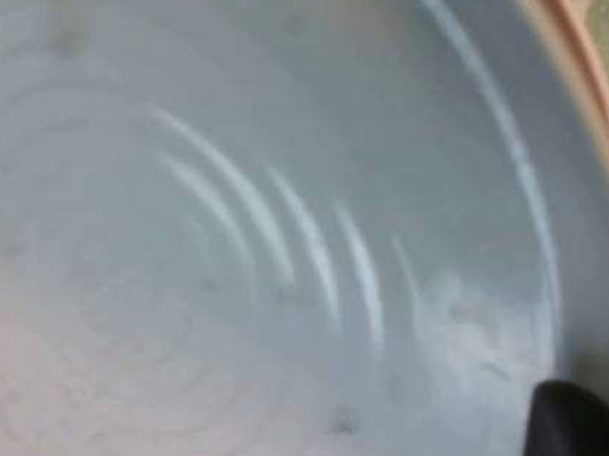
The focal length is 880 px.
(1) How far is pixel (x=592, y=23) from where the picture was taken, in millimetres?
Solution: That's 182 mm.
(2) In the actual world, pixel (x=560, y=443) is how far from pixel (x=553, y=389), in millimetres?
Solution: They're about 13 mm apart.
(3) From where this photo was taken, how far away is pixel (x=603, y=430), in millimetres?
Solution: Maybe 102 mm.
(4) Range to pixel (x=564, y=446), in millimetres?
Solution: The camera is 100 mm from pixel (x=564, y=446).
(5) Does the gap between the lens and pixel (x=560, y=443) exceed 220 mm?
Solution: nope
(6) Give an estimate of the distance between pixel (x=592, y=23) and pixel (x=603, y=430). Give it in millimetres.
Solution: Just about 105 mm.
